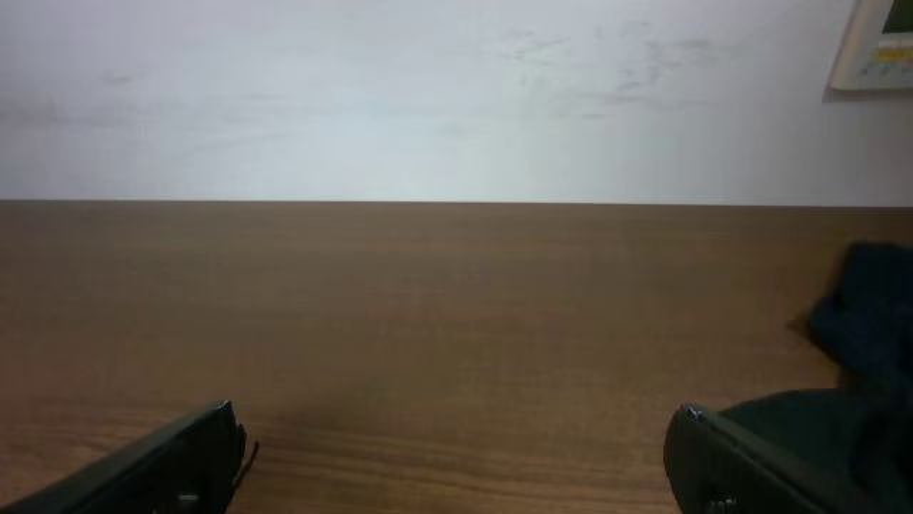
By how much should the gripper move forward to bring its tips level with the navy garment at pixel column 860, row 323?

~0.223 meters

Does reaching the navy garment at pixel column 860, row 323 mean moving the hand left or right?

Right

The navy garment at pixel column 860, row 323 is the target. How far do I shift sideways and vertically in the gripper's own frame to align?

Right 0.306 meters; down 0.118 meters

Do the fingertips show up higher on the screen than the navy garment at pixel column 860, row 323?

No

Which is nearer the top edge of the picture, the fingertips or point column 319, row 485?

The fingertips

